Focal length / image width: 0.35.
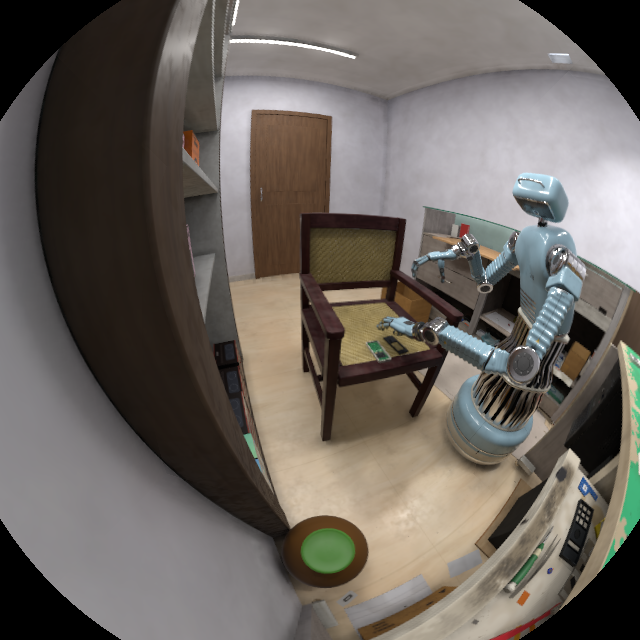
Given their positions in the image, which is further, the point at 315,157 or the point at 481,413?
the point at 315,157

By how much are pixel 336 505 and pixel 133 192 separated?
3.293ft

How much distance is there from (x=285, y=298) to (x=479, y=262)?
1.767 meters

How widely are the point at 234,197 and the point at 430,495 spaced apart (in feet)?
9.616

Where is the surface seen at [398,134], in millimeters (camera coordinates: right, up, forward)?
(1020, 2410, 2133)

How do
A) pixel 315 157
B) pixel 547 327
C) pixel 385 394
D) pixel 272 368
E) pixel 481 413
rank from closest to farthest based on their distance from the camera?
pixel 547 327
pixel 481 413
pixel 385 394
pixel 272 368
pixel 315 157

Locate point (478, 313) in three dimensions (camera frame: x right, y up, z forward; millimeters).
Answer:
(1167, 48, 1391)

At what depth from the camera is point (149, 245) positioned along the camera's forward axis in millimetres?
82

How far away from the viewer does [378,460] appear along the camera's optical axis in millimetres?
854

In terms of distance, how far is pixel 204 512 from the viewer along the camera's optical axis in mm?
187

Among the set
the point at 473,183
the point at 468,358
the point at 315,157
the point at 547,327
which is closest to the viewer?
the point at 547,327

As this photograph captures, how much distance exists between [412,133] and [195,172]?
2.945 meters

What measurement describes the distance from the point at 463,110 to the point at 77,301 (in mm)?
2814

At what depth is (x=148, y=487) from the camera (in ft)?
0.359

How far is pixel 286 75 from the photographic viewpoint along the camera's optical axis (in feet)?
4.861

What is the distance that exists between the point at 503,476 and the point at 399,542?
617 mm

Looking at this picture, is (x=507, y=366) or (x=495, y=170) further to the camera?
(x=495, y=170)

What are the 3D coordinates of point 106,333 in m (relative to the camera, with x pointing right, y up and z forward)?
(-0.121, -0.008, 0.088)

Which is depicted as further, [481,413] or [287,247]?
[287,247]

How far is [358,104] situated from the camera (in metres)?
1.965

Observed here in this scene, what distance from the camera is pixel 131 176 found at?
62 millimetres

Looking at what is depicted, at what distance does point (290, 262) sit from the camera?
9.094ft

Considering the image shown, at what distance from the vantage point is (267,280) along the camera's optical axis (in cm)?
266.3
